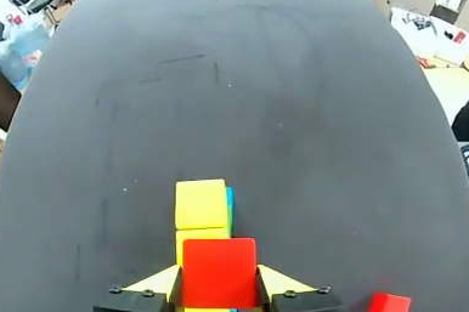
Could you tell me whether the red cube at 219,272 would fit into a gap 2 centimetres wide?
no
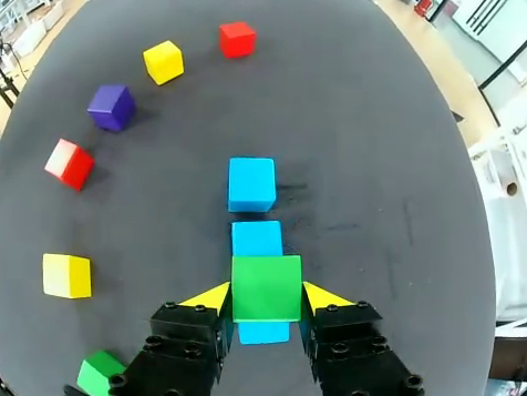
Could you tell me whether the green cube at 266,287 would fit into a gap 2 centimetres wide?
no
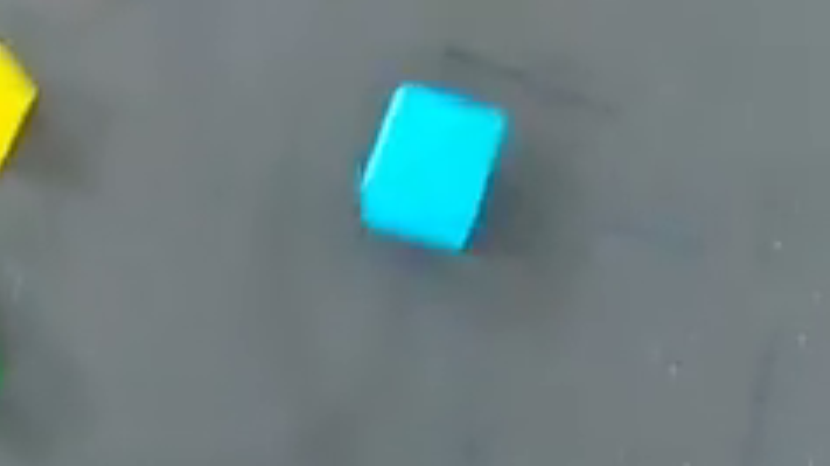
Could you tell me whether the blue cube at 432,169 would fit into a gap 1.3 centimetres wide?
no
